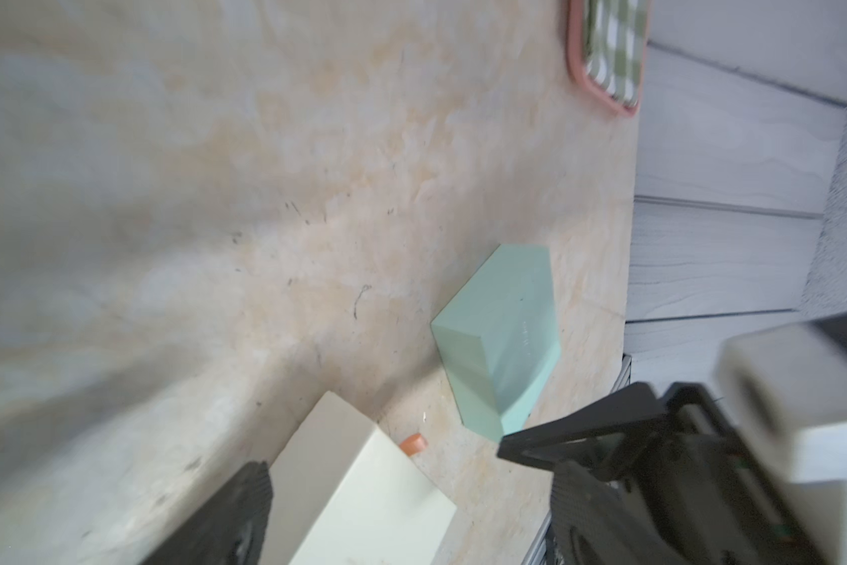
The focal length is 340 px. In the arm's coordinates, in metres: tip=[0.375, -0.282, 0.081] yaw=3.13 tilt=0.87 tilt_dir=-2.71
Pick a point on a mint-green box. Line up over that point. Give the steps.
Mint-green box: pixel (495, 327)
Spot straight below the gripper: (289, 398)
Error right in the picture ≈ 0.105 m
Error up in the picture ≈ 0.013 m
Picture right, in the arm's axes = (cos(yaw), sin(yaw)) = (cos(3.13), sin(3.13)) = (-1.000, 0.012)
Picture up, in the arm's axes = (-sin(yaw), cos(yaw)) = (-0.012, -1.000)
Move = error right · picture right + error up · picture up = 0.105 · (-1.000, 0.012) + 0.013 · (-0.012, -1.000) = (-0.105, -0.012) m
Target = tip + move = (0.375, -0.282) + (-0.105, -0.012) = (0.270, -0.294) m
Distance to move = √((-0.105)² + (-0.012)²) = 0.106 m
Lined up before the move (within 0.02 m)? 0.106 ≥ 0.02, so no
